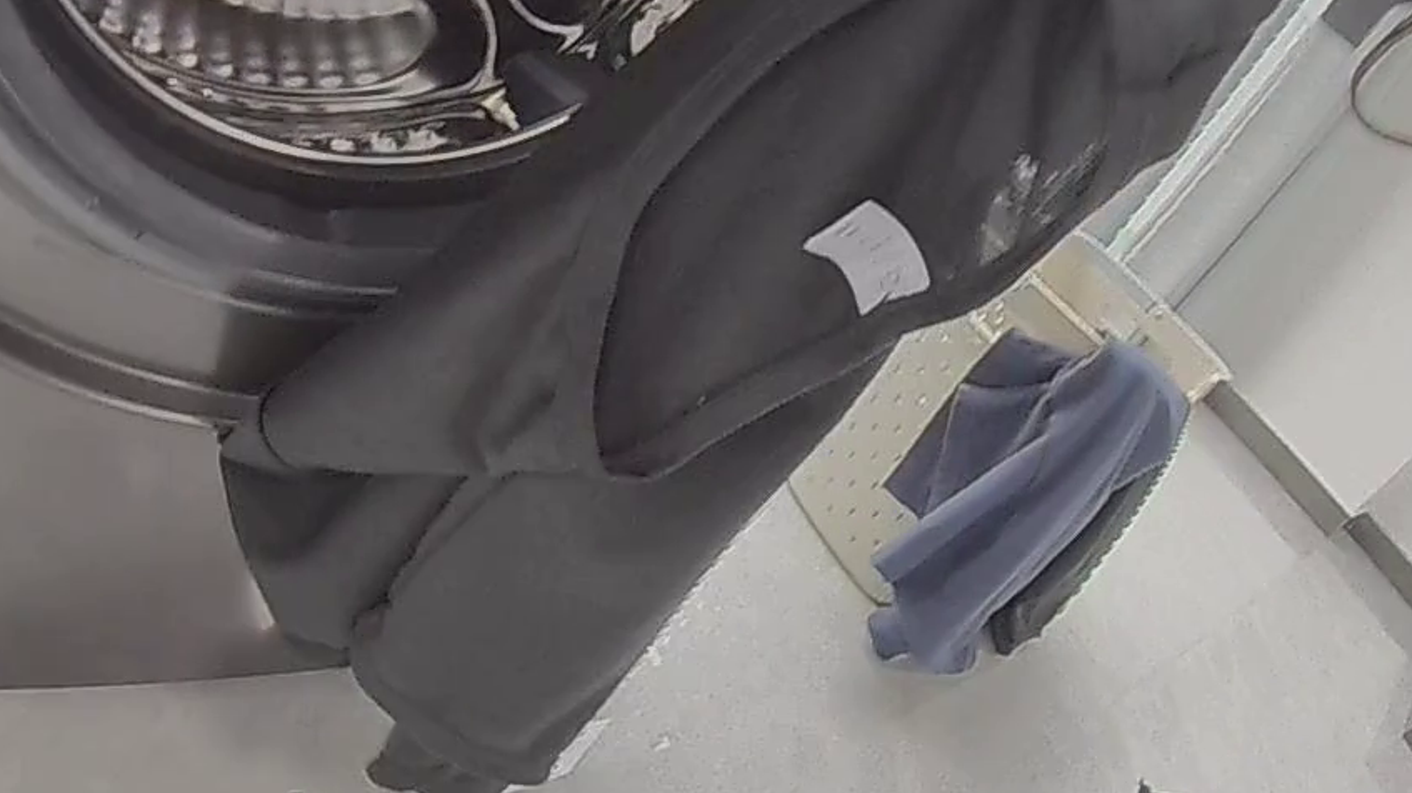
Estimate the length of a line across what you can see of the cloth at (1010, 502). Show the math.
True span ≈ 15.8 cm
Endpoints: (930, 427), (1062, 552)
Span in pixels = √((1062 − 930)² + (552 − 427)²) = 182 px
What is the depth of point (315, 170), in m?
0.338
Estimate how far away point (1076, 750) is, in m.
0.840
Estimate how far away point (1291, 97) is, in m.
1.743
